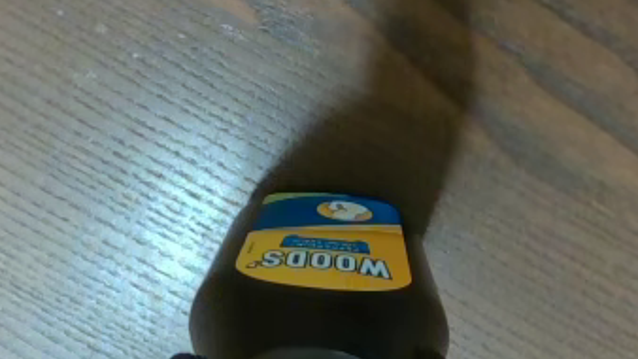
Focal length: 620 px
**Distance of point <346, 257> from the lens?**
Approx. 0.120m.

**Find the depth of point <204, 182>.**
Approx. 0.175m.

**Say the depth of point <348, 189>.**
Approx. 0.173m.

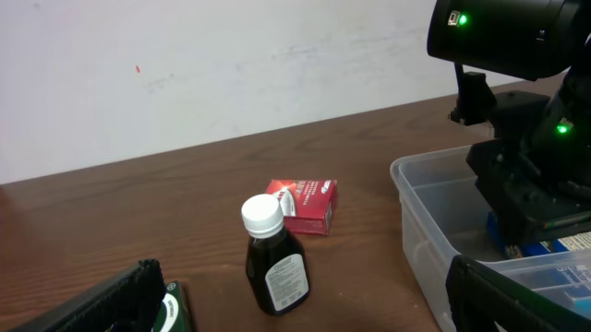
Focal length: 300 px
**Distance of point <461, 43> from the lens?**
Approx. 0.153m.

**Find the depth of point <563, 278>.**
Approx. 0.168m.

**Say the depth of point <12, 245>.**
Approx. 0.421m.

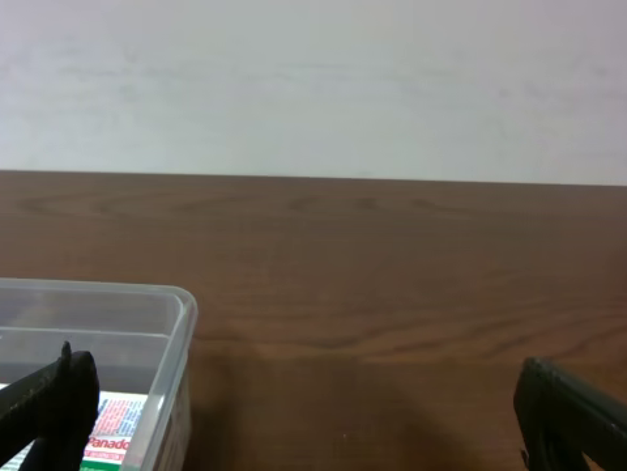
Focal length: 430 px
**Distance of point <290, 156> from the lens?**
Approx. 0.587m.

**Find the depth of point <272, 140>.**
Approx. 0.574m.

**Say the depth of point <374, 394>.**
Approx. 0.301m.

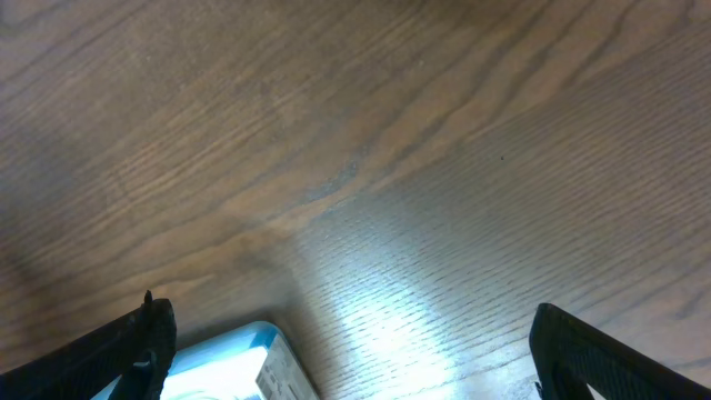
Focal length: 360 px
**Distance of point <624, 337> from the lens?**
Approx. 0.256m.

**Find the depth of point <634, 133>.**
Approx. 0.229m.

**Say the depth of point <289, 111>.**
Approx. 0.255m.

